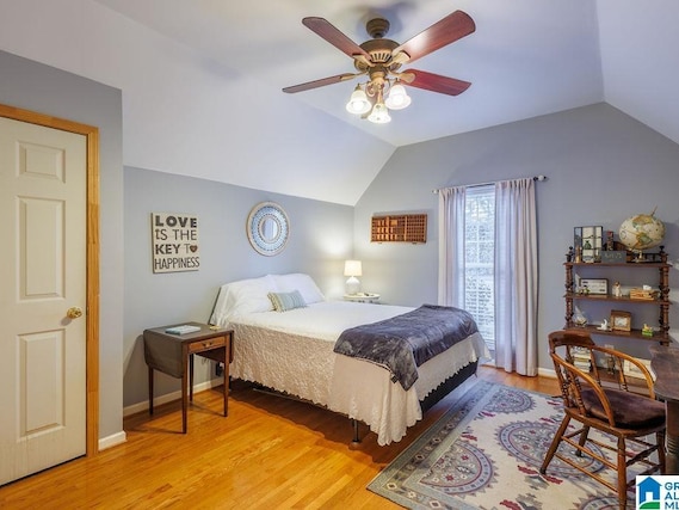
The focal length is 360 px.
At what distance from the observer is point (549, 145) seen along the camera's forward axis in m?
3.92

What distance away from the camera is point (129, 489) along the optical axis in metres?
2.09

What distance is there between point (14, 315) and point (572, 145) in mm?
4880

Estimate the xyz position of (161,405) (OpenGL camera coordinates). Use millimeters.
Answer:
(-1573, -1333, -3243)

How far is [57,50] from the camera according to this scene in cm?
219

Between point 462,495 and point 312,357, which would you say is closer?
point 462,495

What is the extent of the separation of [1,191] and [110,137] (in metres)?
0.69

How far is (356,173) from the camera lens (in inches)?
198

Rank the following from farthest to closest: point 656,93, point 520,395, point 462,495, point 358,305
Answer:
point 358,305 → point 520,395 → point 656,93 → point 462,495

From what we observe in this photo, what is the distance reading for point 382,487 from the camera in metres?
2.09

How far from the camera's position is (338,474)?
7.33 ft

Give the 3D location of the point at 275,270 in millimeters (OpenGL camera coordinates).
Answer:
(-771, -186, -4385)

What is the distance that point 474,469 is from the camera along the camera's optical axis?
2256 millimetres

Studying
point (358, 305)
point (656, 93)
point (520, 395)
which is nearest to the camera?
point (656, 93)

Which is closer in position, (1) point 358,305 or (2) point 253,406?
(2) point 253,406

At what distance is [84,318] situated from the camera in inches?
94.1

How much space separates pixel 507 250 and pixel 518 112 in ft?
4.87

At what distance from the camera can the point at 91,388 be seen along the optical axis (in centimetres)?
240

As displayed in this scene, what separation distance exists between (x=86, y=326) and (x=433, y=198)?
3952 mm

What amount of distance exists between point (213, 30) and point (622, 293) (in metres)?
4.17

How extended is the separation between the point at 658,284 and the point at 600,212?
0.84 m

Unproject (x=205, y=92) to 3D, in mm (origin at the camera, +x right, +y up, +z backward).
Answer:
(-1073, 1308, -2939)
